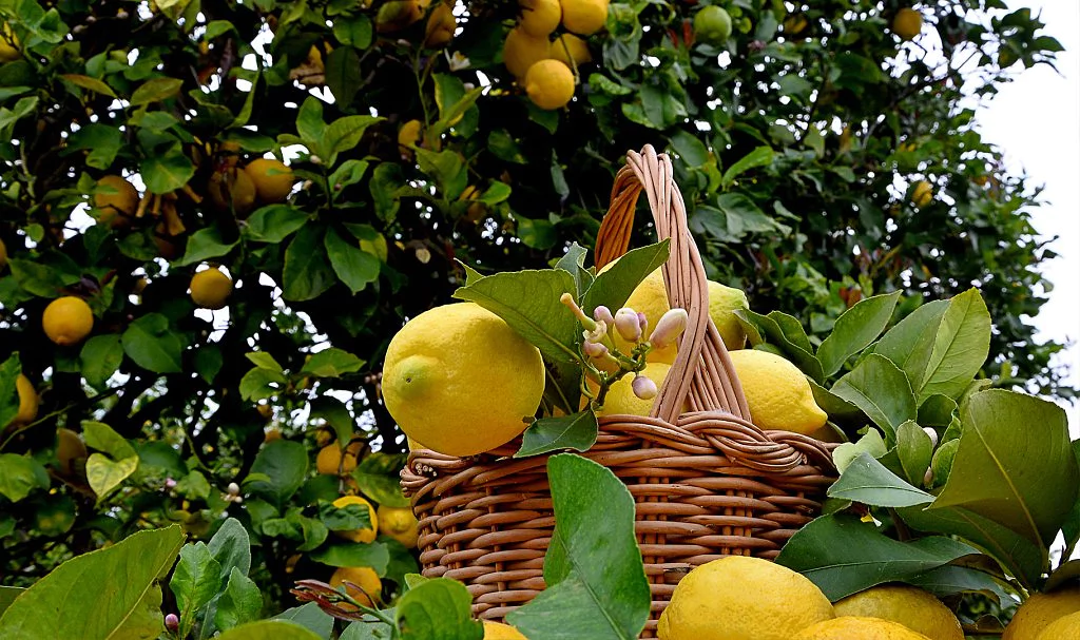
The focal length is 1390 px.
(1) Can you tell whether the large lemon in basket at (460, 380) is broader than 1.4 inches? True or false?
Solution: true
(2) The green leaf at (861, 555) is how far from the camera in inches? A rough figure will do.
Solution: 26
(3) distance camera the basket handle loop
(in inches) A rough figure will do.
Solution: 30
